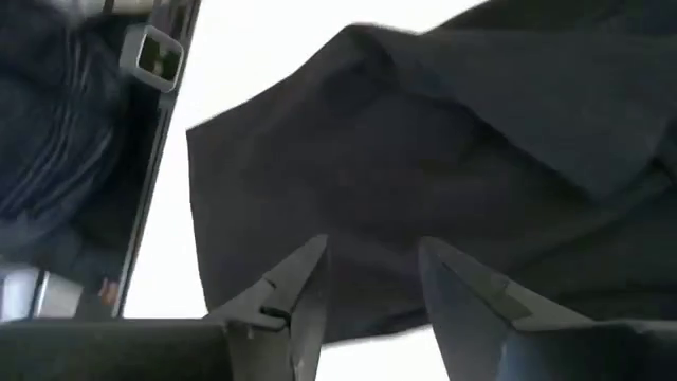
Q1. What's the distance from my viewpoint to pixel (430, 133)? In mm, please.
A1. 250 millimeters

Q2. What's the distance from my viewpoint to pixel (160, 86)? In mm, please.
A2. 340 millimeters

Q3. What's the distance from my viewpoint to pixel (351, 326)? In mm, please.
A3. 252 millimeters

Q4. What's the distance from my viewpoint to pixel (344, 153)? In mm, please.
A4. 273 millimeters

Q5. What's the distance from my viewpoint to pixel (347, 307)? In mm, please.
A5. 251 millimeters

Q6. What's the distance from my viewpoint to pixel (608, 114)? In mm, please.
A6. 205 millimeters

